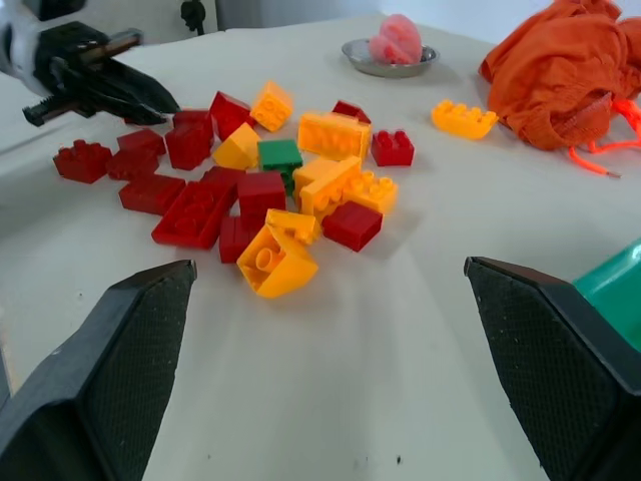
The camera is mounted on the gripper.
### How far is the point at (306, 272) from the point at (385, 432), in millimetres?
94 millimetres

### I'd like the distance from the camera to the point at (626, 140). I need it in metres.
0.397 metres

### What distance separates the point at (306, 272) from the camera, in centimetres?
23.0 centimetres

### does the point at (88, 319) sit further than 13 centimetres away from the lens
Nope

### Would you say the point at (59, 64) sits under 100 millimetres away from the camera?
Nope

